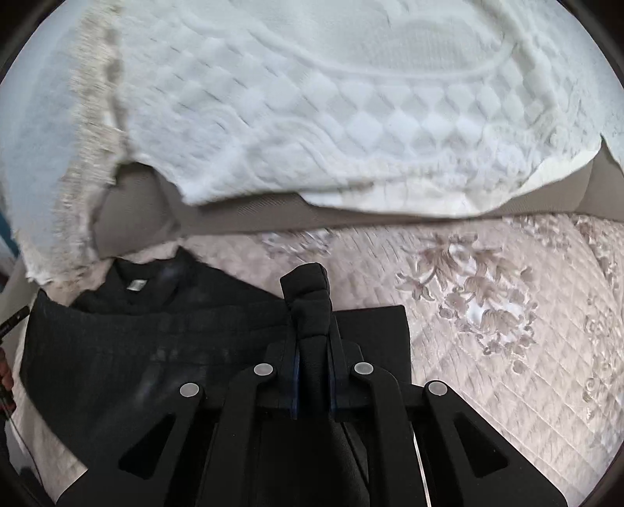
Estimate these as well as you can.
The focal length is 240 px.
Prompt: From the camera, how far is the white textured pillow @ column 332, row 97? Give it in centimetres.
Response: 18.7cm

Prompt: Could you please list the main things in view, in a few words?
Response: Black garment, floral quilted cover, white textured cloth, grey-brown cushion, black gripper.

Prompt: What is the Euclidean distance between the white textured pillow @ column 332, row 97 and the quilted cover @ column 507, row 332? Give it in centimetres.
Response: 28.1cm

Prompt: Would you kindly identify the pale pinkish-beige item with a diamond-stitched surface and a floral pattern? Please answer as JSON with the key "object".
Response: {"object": "quilted cover"}

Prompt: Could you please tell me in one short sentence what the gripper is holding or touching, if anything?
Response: The gripper is pinching a fold of black fabric.

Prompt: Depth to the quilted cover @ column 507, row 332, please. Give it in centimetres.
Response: 16.5cm

